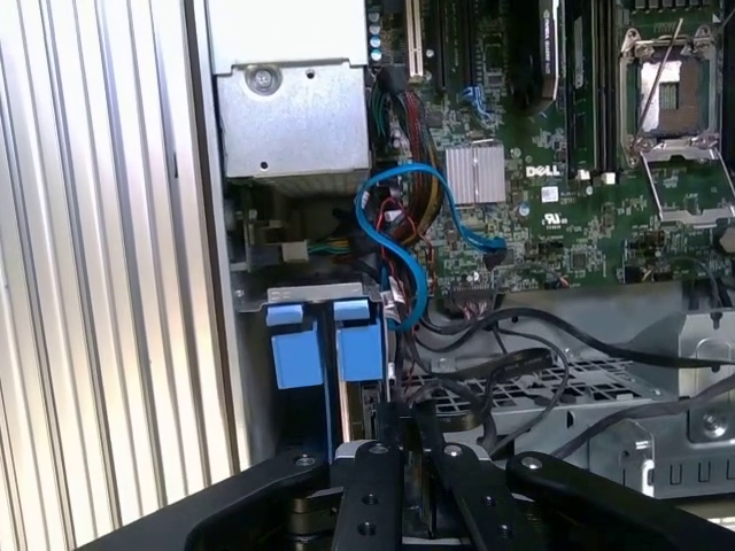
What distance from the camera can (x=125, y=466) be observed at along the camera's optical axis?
37.2cm

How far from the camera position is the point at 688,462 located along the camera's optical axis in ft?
0.963

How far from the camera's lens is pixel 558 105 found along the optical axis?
343mm

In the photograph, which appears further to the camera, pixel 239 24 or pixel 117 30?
pixel 117 30

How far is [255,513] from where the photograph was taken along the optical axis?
92 millimetres

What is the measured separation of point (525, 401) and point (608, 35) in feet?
0.903

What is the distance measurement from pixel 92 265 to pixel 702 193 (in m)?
0.488

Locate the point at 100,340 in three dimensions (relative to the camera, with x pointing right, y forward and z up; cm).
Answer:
(-21.3, 36.2, -4.7)

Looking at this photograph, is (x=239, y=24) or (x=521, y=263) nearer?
(x=239, y=24)

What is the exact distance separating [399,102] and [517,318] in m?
0.202

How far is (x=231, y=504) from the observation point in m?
0.088

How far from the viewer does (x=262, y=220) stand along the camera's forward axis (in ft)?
0.779

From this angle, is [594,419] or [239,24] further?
[594,419]

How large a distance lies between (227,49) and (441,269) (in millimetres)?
220

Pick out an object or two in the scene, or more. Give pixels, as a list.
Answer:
- blue cable (401, 255)

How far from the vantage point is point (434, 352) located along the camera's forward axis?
14.70 inches

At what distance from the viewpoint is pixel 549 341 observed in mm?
346

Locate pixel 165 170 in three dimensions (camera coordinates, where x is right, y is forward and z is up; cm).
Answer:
(-15.7, 35.4, 8.7)
